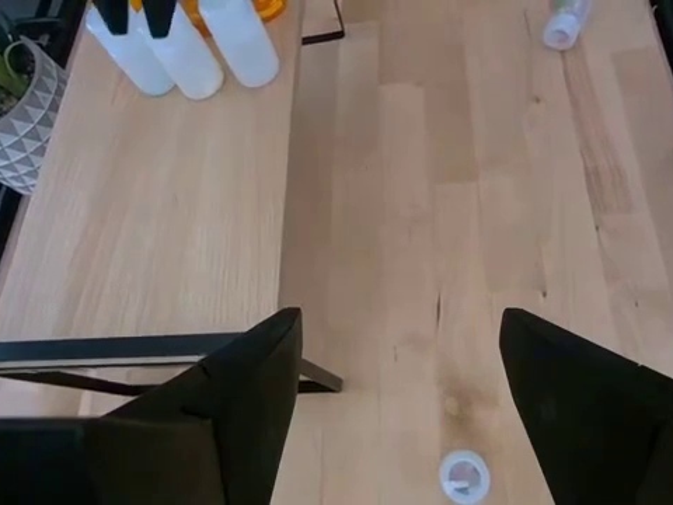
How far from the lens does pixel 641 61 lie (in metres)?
0.432

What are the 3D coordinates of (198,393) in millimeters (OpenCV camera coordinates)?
(-20, 21, 67)

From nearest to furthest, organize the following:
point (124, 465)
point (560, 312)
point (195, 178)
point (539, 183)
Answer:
point (124, 465), point (195, 178), point (560, 312), point (539, 183)

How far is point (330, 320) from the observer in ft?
1.309

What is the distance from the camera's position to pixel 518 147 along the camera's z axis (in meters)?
0.423

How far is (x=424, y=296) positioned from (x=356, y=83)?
256mm

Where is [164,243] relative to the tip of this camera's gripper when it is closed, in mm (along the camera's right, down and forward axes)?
(-122, -26, 178)

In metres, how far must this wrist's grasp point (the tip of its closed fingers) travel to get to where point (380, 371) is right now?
0.275

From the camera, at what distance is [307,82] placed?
517 millimetres

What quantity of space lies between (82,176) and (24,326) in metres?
0.108

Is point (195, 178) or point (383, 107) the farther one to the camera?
point (383, 107)

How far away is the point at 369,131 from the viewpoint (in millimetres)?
471

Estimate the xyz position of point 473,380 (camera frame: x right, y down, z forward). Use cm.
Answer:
(10.8, 10.1, 35.1)

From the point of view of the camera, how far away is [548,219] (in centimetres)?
38.9

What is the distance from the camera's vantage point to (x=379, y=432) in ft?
1.158

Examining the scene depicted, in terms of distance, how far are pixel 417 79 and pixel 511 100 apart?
0.101m

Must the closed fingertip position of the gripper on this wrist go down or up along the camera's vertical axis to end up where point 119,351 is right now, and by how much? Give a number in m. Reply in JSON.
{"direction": "down", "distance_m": 0.030}

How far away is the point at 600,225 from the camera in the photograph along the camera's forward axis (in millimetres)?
376

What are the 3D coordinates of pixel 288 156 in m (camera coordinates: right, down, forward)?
(-0.031, -0.061, 0.294)

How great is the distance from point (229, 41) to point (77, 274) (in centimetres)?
17.7

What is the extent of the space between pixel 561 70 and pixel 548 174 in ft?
0.409

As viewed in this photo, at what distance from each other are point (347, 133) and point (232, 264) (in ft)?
0.834

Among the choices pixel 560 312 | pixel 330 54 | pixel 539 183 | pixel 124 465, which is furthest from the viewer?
pixel 330 54

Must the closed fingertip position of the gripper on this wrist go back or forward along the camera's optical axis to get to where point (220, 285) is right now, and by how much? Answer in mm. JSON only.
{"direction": "forward", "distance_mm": 157}

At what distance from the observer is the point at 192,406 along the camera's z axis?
6.3cm

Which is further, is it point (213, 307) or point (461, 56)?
point (461, 56)

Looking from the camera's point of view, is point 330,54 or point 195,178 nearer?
point 195,178
